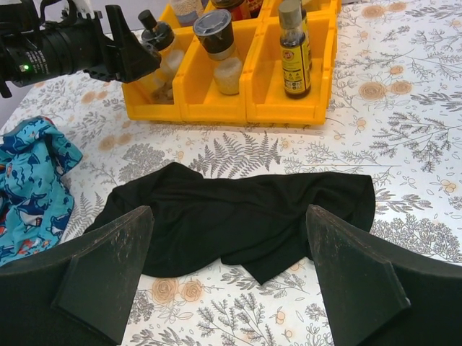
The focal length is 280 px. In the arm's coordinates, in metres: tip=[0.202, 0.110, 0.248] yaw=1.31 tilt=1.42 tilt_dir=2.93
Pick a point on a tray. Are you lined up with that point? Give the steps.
Tray: at (220, 109)
Where the gripper would land if it went straight down: (288, 287)
Error right in the image ≈ -0.079 m
Error up in the image ≈ 0.273 m
Image right, in the arm's axes = (cos(yaw), sin(yaw)) = (cos(1.31), sin(1.31)) = (0.258, 0.966)
Image up, in the arm's axes = (-sin(yaw), cos(yaw)) = (-0.966, 0.258)
Move = error right * image right + error up * image up = -0.079 * (0.258, 0.966) + 0.273 * (-0.966, 0.258) = (-0.284, -0.006) m
Goal = tip + move = (0.202, 0.110) + (-0.284, -0.006) = (-0.082, 0.104) m
Distance to move = sqrt((-0.284)^2 + (-0.006)^2) = 0.284 m
Lined up (within 0.02 m)? 0.284 >= 0.02, so no
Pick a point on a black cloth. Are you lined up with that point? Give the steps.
Black cloth: at (246, 221)
Where the gripper would land if it went straight down: (288, 287)
Error right in the image ≈ -0.044 m
Error up in the image ≈ 0.081 m
Image right, in the arm's axes = (cos(yaw), sin(yaw)) = (cos(1.31), sin(1.31)) = (0.258, 0.966)
Image up, in the arm's axes = (-sin(yaw), cos(yaw)) = (-0.966, 0.258)
Move = error right * image right + error up * image up = -0.044 * (0.258, 0.966) + 0.081 * (-0.966, 0.258) = (-0.090, -0.022) m
Goal = tip + move = (0.202, 0.110) + (-0.090, -0.022) = (0.112, 0.088) m
Distance to move = sqrt((-0.090)^2 + (-0.022)^2) = 0.093 m
Lined up (within 0.02 m)? 0.093 >= 0.02, so no
